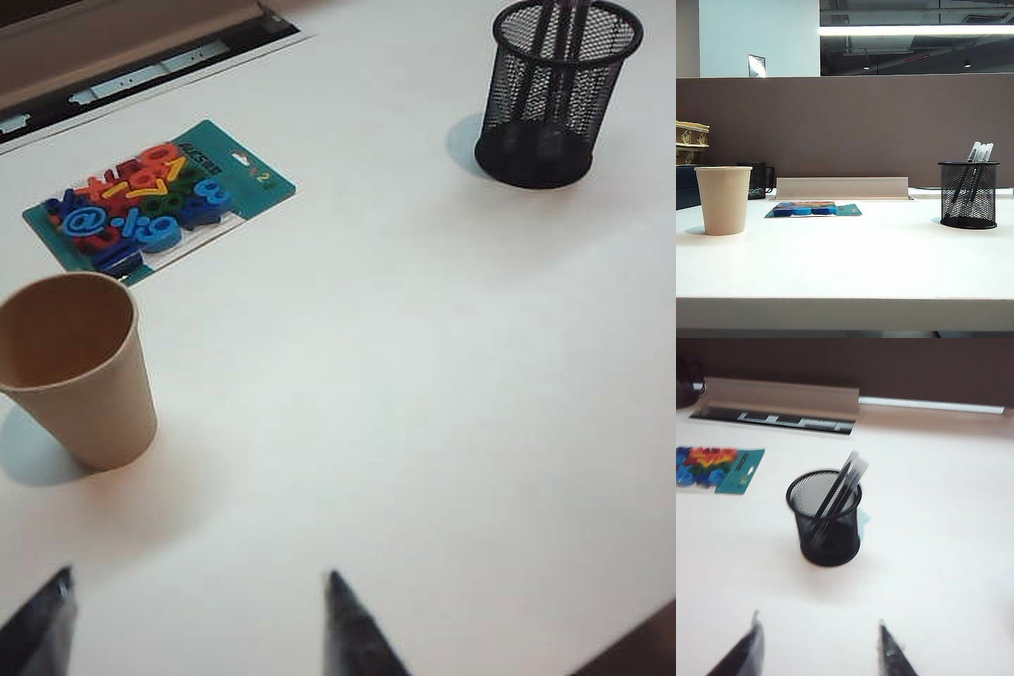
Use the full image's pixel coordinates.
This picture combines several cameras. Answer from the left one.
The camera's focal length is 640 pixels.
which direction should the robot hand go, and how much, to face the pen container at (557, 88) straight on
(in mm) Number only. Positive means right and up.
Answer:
[192, 21]
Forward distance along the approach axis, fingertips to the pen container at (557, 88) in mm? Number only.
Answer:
367
